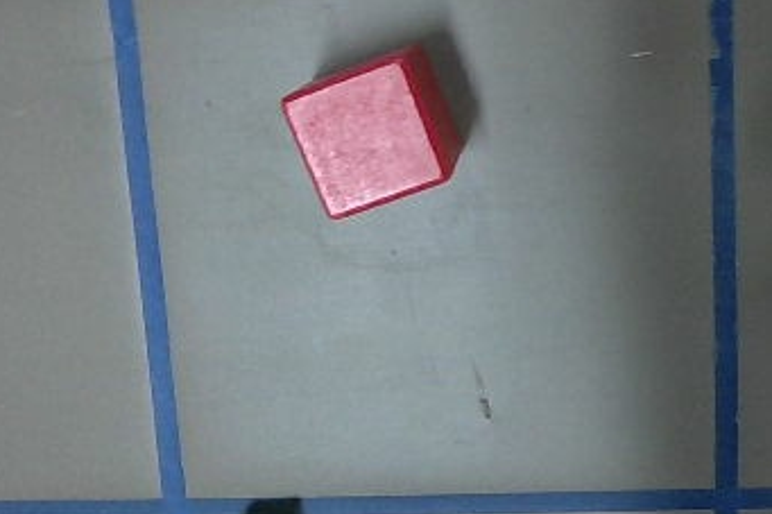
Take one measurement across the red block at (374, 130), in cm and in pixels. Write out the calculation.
Physical size ≈ 4.9 cm
Edge pixels: (350, 70), (400, 196)
Apparent size = √((400 - 350)² + (196 - 70)²) = 136 px
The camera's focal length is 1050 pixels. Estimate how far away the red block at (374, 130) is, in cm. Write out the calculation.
Distance = focal length · physical size / apparent size = 1050 · 4.9 / 136 = 37.8 cm
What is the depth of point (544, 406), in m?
0.45
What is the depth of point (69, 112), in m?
0.43
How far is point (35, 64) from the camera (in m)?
0.42
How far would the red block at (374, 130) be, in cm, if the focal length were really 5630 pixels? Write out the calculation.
Distance = focal length · physical size / apparent size = 5630 · 4.9 / 136 = 202.8 cm
